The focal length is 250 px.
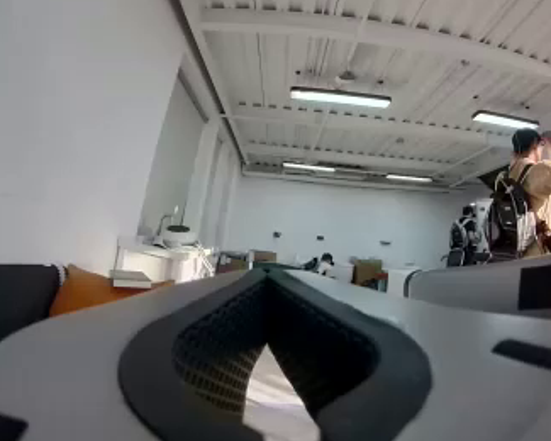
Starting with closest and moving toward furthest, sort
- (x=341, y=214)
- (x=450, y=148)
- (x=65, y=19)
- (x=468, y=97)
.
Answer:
(x=65, y=19) < (x=468, y=97) < (x=450, y=148) < (x=341, y=214)

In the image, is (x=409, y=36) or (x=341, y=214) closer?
(x=409, y=36)

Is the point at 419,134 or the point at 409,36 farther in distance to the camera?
the point at 419,134

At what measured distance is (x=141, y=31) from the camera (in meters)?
1.340

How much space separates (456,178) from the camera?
17.463 feet

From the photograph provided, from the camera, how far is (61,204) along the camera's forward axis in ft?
3.554

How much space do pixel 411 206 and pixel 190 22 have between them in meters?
5.613

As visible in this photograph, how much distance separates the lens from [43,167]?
910 mm

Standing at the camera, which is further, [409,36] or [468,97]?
[468,97]

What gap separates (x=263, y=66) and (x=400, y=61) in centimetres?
160.3

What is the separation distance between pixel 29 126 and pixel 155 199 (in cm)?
177.2

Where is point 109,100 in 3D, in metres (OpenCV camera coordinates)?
(-1.018, -0.674, 1.254)

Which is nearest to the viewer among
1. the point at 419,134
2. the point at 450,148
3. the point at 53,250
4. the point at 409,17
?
the point at 53,250

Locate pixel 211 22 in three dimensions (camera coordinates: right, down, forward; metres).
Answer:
(-0.575, -1.714, 1.763)

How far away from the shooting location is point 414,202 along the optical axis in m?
5.551

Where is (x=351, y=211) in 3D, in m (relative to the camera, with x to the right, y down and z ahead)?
(1.644, -0.165, 5.497)

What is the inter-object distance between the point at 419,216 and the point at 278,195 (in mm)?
3264

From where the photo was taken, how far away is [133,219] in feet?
5.950

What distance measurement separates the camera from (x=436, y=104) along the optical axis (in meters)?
2.996

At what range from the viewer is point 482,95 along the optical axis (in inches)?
102.53

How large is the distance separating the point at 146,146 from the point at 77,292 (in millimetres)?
1281

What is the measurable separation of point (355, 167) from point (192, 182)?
3375 millimetres

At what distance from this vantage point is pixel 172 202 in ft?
9.788
